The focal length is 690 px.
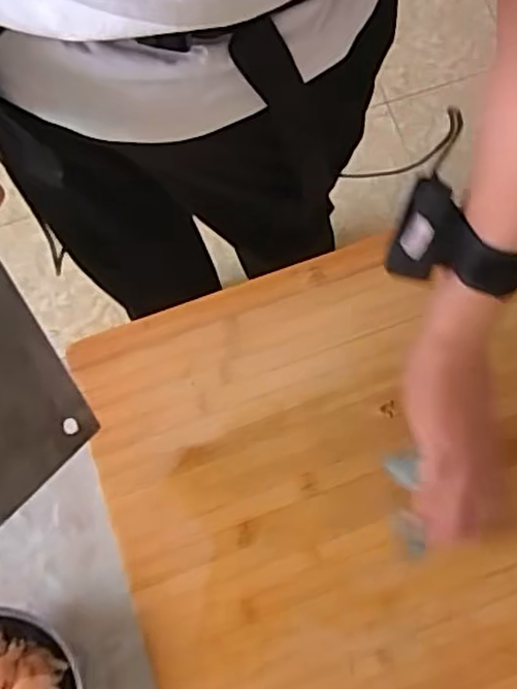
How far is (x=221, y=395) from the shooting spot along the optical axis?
1.964 ft

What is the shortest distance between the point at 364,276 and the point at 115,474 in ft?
0.866

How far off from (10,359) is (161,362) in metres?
0.168

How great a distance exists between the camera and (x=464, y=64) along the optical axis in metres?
1.368

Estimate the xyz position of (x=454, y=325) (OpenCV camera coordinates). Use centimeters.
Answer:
(14.5, -1.5, 48.7)

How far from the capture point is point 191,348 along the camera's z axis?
0.607 metres

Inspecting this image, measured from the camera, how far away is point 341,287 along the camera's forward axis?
599 mm

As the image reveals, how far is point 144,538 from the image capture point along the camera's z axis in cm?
58.7

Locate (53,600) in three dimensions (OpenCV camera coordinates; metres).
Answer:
(-0.156, 0.203, 0.601)

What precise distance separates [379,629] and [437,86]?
116.3 cm

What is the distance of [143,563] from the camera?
58.3cm

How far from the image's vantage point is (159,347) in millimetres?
609

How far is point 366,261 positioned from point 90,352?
0.802 ft

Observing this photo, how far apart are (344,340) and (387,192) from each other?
2.643ft

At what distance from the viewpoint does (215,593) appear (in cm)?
57.1

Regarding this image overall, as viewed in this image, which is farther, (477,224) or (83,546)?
(83,546)

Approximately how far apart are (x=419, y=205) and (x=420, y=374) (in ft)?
0.428

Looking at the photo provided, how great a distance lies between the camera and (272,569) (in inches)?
22.22

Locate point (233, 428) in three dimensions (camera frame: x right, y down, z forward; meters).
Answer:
(-0.016, 0.069, 0.594)
